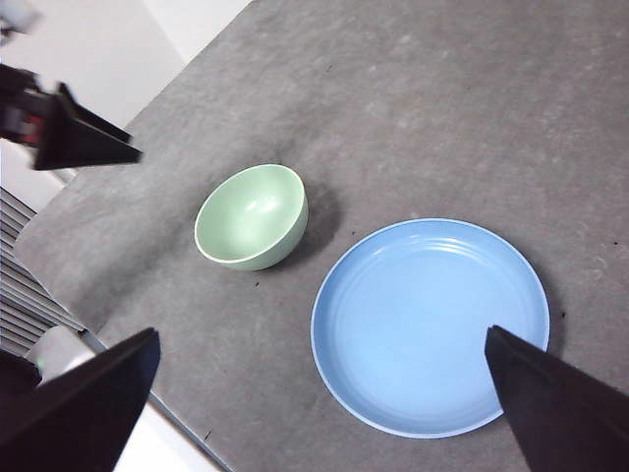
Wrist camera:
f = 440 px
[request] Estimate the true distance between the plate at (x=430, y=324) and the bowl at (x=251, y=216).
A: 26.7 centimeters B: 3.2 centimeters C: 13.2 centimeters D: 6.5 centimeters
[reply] A
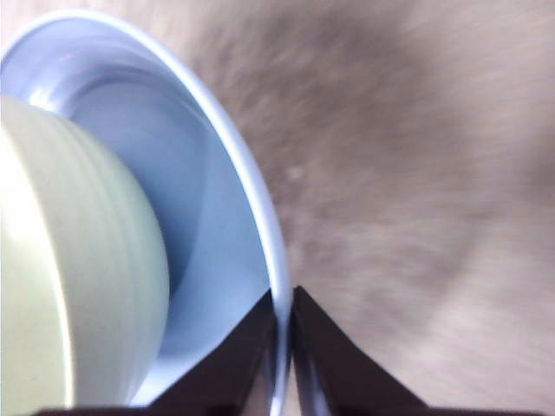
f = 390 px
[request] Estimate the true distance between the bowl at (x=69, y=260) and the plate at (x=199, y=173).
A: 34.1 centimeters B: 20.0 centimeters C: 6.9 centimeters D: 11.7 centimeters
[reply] C
